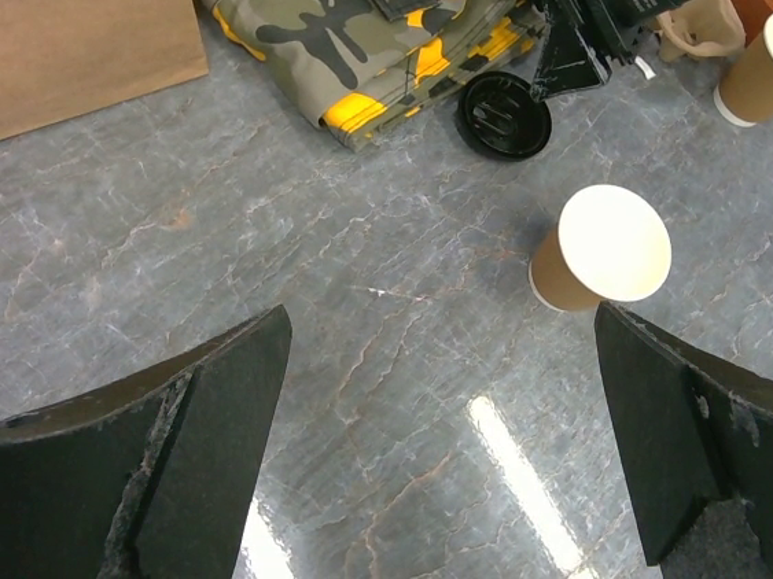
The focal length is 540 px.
| the black lid at (x=504, y=125) offset from the fingertips along pointing direction | 329 millimetres |
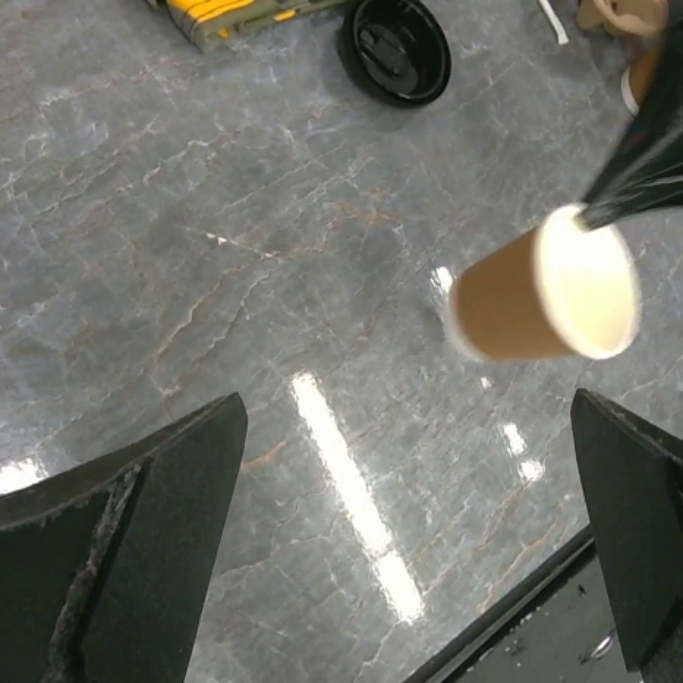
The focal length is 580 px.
| the black lid at (x=393, y=41) offset from the fingertips along pointing direction | 370 millimetres |
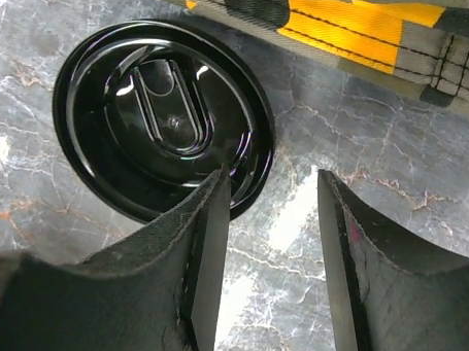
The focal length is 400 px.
| the black lid at (x=158, y=106) offset from the fingertips along pointing direction | 35 millimetres |
